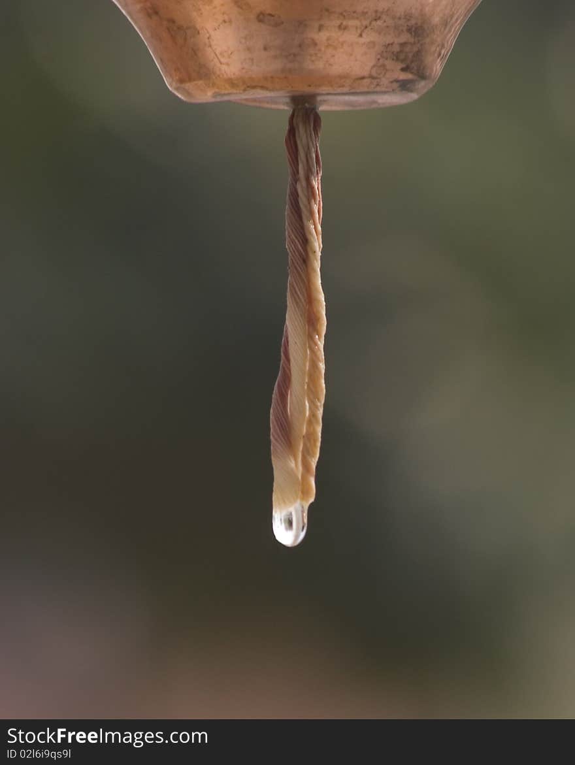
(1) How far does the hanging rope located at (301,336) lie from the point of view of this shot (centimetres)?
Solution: Roughly 24.8 cm from the viewpoint.
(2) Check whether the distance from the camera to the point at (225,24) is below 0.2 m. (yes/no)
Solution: no
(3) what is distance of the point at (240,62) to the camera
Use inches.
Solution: It's 9.7 in away.
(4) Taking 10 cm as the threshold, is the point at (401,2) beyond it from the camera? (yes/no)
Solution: yes
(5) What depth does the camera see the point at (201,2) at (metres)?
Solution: That's 0.247 m.
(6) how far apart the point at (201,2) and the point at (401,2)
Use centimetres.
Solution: About 2.9 cm, straight-line.
